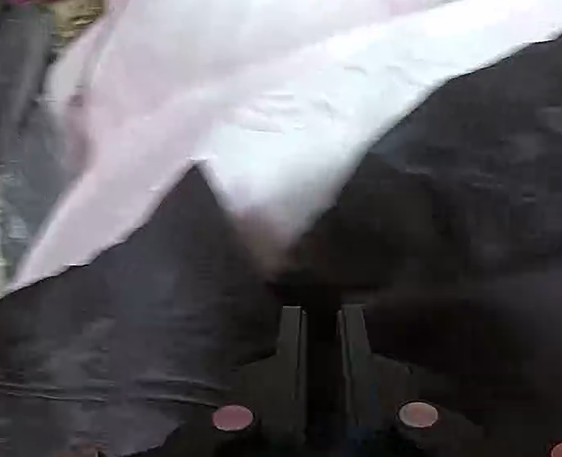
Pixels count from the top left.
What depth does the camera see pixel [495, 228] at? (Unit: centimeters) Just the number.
16.1

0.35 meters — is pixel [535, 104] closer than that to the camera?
Yes.

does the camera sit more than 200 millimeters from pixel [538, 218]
No.

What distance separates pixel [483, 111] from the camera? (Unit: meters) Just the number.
0.190

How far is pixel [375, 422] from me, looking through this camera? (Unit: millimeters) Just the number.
80

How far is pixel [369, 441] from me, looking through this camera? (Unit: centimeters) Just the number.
7.7

